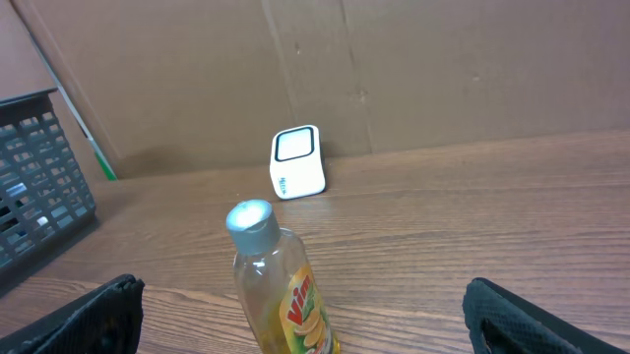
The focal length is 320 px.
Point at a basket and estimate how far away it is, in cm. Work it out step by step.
Position in the image: (46, 201)
Opposite edges: (47, 89), (47, 247)
Size in pixels = 247 - 89 = 158 px
True size ≈ 29.0 cm
Distance = focal length · true size / size in pixels = 320 · 29.0 / 158 = 58.7 cm
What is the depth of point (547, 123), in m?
0.51
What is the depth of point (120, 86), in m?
0.80
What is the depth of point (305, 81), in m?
0.62
